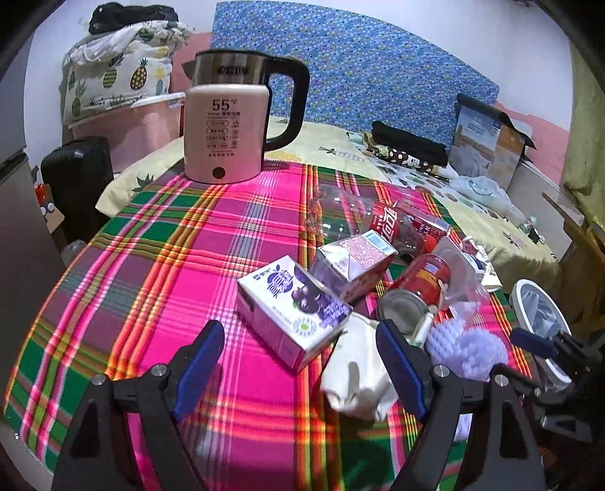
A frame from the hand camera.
[INFO] depth of the pink carton at <354, 263>: 17 cm
[INFO] the purple juice carton at <291, 308> camera distance: 15 cm
[INFO] shallower of the point at <426, 262> and the point at <282, 323>: the point at <282, 323>
[INFO] the point at <124, 233> z-depth: 21 cm
[INFO] further back: the point at <477, 236> or the point at <241, 80>: the point at <477, 236>
[INFO] depth to the point at <272, 220>: 28 cm
[INFO] the point at <164, 354> observed depth: 13 cm
